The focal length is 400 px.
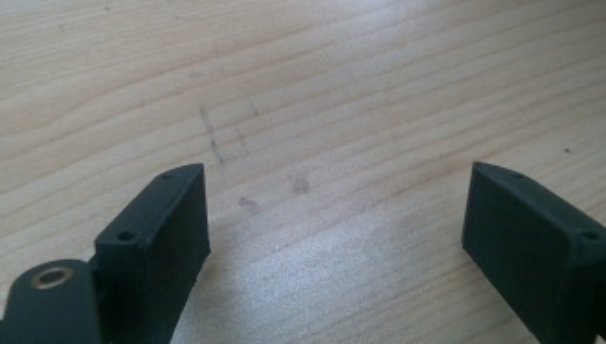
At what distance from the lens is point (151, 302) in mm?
66

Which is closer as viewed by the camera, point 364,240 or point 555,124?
point 364,240

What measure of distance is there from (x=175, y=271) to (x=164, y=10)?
12.2 cm

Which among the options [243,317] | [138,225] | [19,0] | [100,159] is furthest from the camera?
[19,0]

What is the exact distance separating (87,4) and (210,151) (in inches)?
3.52

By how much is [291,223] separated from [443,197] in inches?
1.89

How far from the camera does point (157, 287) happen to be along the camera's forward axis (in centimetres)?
6.8

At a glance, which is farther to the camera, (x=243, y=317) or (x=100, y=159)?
(x=100, y=159)

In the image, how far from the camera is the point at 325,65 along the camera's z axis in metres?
0.147

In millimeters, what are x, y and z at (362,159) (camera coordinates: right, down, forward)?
(19, -4, 130)

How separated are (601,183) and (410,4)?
0.314 ft

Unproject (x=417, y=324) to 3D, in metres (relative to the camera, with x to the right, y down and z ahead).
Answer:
(0.031, 0.041, 0.107)

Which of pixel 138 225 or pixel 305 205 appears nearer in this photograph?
pixel 138 225

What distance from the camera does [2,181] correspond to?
0.401 feet

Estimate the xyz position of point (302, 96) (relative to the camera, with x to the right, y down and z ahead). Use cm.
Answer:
(0.0, -2.7, 14.0)

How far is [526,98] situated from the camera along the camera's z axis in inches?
5.62

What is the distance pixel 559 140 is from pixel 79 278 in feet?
0.474

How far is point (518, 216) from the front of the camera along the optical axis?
0.264 ft

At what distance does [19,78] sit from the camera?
0.461ft

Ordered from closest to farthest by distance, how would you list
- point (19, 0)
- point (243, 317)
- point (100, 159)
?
point (243, 317) < point (100, 159) < point (19, 0)

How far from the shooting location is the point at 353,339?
0.344 ft

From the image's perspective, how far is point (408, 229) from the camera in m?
0.119

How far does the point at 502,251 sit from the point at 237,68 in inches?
4.12
